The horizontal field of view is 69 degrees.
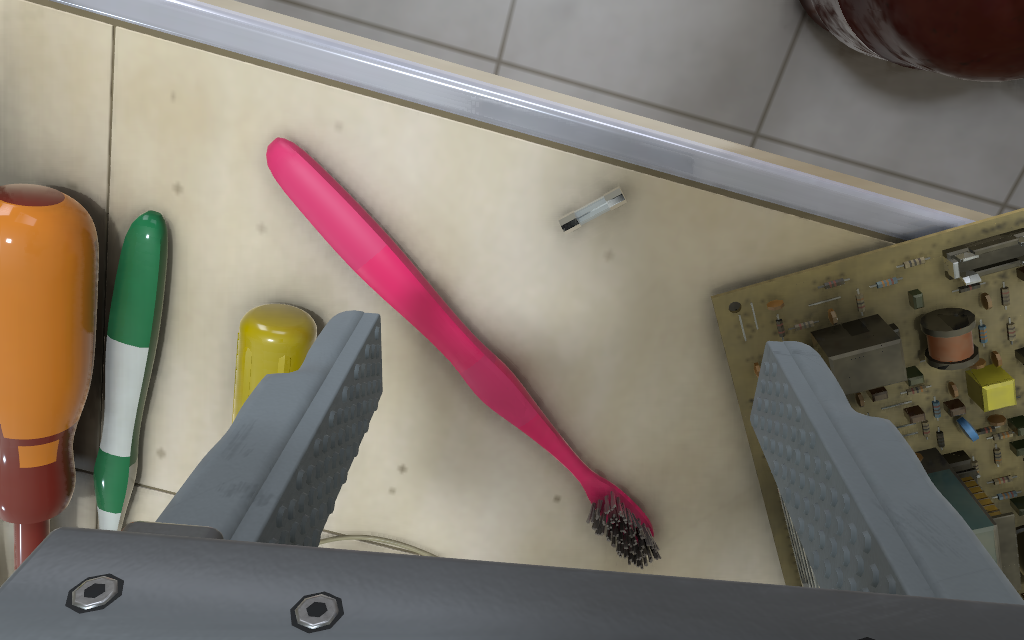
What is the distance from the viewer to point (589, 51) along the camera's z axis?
1147 mm

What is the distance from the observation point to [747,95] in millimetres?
1160

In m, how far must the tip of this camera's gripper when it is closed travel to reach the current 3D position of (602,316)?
0.078

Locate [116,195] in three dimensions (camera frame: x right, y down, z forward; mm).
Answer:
(-122, -38, 231)

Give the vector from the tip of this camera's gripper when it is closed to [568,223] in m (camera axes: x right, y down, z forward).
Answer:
(0.004, -0.039, 0.058)

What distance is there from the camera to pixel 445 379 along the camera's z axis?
0.251 m

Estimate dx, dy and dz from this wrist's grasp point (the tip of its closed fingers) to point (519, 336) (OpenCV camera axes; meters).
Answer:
(-0.010, -0.005, 0.080)

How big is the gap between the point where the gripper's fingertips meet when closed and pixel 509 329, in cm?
8.0

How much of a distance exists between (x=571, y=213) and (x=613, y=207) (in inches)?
0.49

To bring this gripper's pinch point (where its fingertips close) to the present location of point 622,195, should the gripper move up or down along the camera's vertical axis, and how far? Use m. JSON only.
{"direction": "up", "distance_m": 0.046}

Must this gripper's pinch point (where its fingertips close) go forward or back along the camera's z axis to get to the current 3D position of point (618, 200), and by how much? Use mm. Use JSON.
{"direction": "forward", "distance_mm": 55}

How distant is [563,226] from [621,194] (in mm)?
19

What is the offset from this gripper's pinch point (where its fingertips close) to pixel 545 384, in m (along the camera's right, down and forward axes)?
(-0.001, 0.011, 0.087)

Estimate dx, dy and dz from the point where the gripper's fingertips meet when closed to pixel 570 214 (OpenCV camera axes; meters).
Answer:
(0.005, -0.041, 0.059)

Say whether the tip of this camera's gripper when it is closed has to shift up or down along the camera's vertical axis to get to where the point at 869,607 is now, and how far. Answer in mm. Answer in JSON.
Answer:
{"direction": "down", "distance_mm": 18}

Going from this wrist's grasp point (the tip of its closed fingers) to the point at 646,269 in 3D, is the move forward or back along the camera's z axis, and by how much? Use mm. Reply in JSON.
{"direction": "forward", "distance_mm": 68}

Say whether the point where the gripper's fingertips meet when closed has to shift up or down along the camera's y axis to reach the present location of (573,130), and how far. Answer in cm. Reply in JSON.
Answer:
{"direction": "up", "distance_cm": 6.4}

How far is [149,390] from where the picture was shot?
260mm

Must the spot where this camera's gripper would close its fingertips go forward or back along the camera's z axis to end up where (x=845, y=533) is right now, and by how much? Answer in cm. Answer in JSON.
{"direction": "back", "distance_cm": 5.3}
